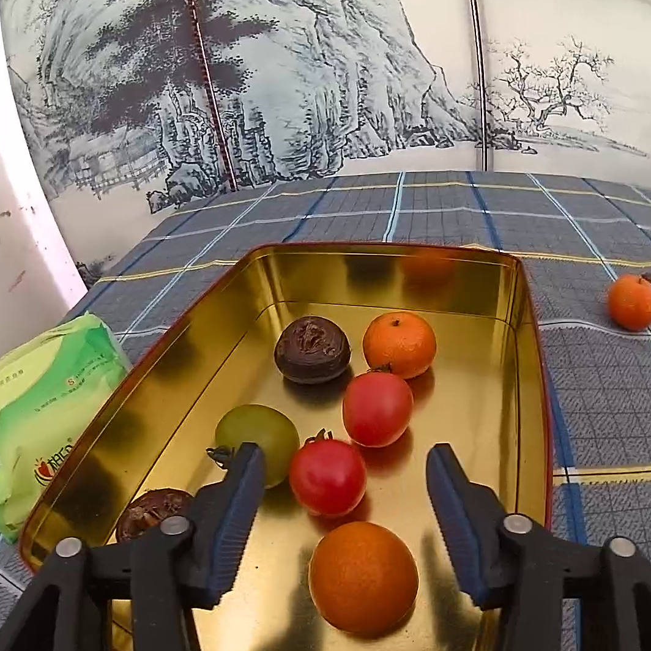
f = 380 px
Would pushing the red tomato at (376, 410) to the left, as seen from the camera, move it toward the green fruit at (257, 424)? yes
Looking from the camera, on which side of the green plastic packet at (46, 388) would you find the dark fruit at (311, 352), right or left? right
If the green fruit at (257, 424) drifted to the left in the image and the green plastic packet at (46, 388) didn't move, would the two get closer horizontally? yes
